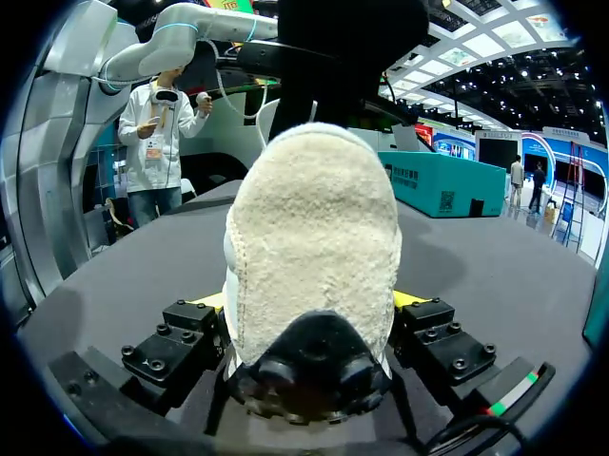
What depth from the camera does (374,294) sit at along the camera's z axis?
0.204ft

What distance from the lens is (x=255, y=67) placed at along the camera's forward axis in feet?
0.290

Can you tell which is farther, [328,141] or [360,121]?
[360,121]

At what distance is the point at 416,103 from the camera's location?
5.373 metres

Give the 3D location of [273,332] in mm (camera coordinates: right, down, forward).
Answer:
(-11, 37, 57)

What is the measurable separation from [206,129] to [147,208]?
192.8cm

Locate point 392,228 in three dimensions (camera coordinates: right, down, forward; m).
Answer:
(0.032, 0.003, 0.070)

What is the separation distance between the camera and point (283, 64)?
8.7 cm

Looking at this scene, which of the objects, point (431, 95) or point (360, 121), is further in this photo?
point (431, 95)

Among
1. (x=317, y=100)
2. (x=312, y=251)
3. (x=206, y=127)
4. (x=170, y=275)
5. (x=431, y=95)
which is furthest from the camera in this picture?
(x=431, y=95)

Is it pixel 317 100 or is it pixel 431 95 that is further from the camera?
pixel 431 95

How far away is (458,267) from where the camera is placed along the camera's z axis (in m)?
0.192

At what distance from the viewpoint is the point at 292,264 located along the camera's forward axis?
62 mm

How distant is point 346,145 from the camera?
0.221ft

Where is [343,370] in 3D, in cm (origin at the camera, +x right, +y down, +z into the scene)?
(1.1, 4.3, 4.5)

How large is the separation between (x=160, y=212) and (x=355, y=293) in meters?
1.277

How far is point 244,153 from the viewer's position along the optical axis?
7.996 feet

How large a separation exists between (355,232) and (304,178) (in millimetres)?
24

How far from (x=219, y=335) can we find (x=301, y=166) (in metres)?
0.081

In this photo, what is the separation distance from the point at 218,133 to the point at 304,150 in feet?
9.177

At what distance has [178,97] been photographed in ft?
2.621

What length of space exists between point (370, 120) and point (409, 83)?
4953 mm

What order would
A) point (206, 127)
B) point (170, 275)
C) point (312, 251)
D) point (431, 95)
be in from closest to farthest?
1. point (312, 251)
2. point (170, 275)
3. point (206, 127)
4. point (431, 95)
